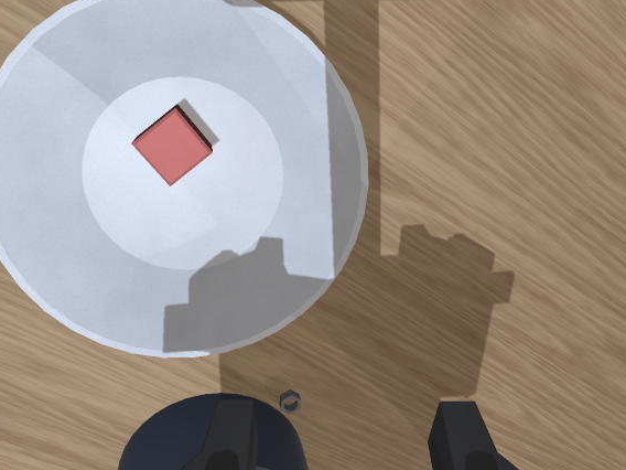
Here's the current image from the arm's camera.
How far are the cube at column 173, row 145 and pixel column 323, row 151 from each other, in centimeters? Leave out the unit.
6.0
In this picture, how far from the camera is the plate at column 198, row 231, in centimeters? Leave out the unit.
22.8
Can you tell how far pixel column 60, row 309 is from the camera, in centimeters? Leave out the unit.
20.7
